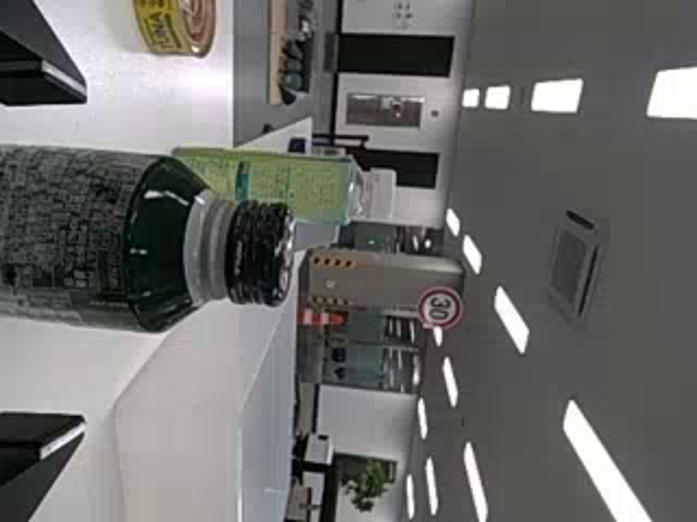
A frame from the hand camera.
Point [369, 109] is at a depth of 1063 cm.
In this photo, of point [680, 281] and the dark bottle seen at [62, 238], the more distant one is point [680, 281].
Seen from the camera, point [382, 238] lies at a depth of 1148 cm.
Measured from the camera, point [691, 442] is 260 cm away.
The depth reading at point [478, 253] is 754 cm.
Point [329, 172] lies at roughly 36 cm from the camera.
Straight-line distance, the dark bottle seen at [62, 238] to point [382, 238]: 1136 cm.
